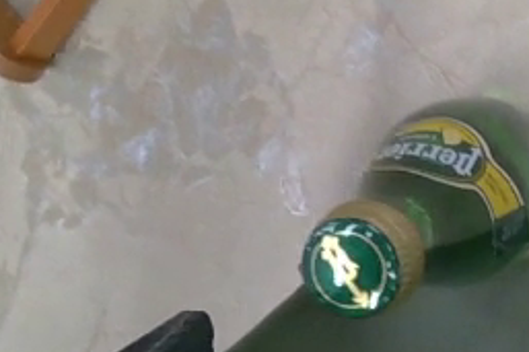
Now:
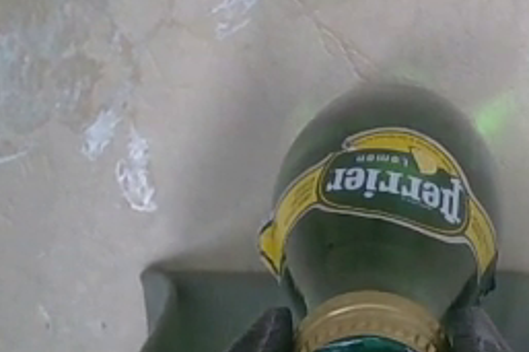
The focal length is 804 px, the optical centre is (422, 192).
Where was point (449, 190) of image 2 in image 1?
[467, 154]
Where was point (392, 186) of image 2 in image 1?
[416, 151]
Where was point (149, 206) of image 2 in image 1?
[303, 211]
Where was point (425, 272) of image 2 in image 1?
[430, 203]
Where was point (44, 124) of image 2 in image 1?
[229, 152]
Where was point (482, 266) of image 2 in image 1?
[497, 211]
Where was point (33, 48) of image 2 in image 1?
[220, 95]
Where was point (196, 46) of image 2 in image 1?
[333, 84]
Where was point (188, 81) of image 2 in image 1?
[328, 111]
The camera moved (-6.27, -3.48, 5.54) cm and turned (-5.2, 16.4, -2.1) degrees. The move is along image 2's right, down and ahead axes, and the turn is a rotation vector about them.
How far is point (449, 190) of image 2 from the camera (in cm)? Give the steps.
In image 1: (467, 154)
Lens distortion: small
Corrected for the turn = (467, 154) rotated by (5.2, -16.4, 2.1) degrees = (236, 75)
Parallax in x = 236 - 449 = -213 px
Pixels from centre = 236 - 422 = -186 px
Depth = (focal length * move right - pixels from centre * move ahead) / parallax = (804 * (-6.27) - (-186) * 5.54) / (-213) = (-5041.08 - (-1030.44)) / (-213) = -4010.64 / (-213) = 18.8 cm
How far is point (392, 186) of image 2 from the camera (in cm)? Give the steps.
In image 1: (416, 151)
Lens distortion: small
Corrected for the turn = (416, 151) rotated by (5.2, -16.4, 2.1) degrees = (181, 69)
Parallax in x = 181 - 392 = -211 px
Pixels from centre = 181 - 422 = -241 px
Depth = (focal length * move right - pixels from centre * move ahead) / parallax = (804 * (-6.27) - (-241) * 5.54) / (-211) = (-5041.08 - (-1335.14)) / (-211) = -3705.94 / (-211) = 17.6 cm
